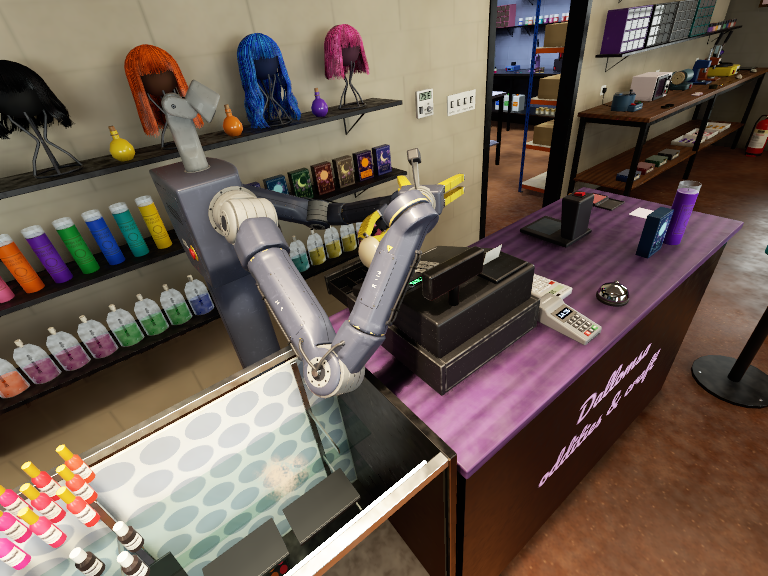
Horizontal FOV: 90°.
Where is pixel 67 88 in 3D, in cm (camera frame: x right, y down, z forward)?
(-113.3, -71.4, 136.5)

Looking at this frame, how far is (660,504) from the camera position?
1491 mm

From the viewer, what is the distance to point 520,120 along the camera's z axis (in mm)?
6948

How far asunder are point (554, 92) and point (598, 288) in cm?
316.9

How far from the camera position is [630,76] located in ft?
11.992

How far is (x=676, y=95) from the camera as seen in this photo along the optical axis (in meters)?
3.530

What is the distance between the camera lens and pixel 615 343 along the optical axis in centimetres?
100.2

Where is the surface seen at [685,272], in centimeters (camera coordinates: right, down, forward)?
(94.1, -4.8, 119.0)

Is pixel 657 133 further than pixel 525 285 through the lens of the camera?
Yes

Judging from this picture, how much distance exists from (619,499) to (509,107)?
20.804 feet

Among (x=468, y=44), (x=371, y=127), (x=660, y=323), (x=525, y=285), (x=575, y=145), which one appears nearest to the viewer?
(x=525, y=285)

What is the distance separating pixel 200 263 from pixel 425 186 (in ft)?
2.235

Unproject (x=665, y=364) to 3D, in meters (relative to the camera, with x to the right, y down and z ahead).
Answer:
(1.265, 0.344, 1.713)

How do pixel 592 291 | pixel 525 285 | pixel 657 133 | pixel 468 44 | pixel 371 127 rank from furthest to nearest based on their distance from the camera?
pixel 657 133 > pixel 468 44 > pixel 371 127 > pixel 592 291 > pixel 525 285

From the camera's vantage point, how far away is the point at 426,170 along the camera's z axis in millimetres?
2554

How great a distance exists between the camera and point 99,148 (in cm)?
148.4

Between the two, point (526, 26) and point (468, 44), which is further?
point (526, 26)

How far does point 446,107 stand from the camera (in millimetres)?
2445

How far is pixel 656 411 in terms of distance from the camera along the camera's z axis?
1829 mm

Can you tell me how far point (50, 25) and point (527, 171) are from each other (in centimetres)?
462.7

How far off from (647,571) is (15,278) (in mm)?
2435

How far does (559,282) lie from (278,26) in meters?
1.607

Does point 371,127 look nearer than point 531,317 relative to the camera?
No
